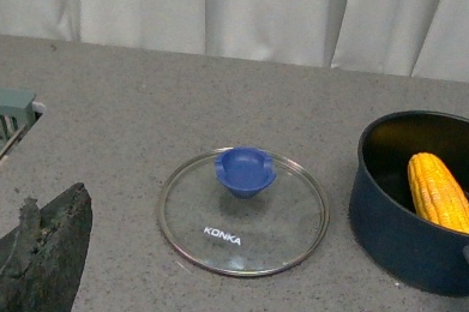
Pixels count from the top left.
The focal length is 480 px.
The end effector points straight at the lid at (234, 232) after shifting 1.8 cm left and 25.6 cm down.
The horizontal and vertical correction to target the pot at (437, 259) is 14.6 cm right and 22.4 cm down.
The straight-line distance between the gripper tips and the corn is 36.0 cm.
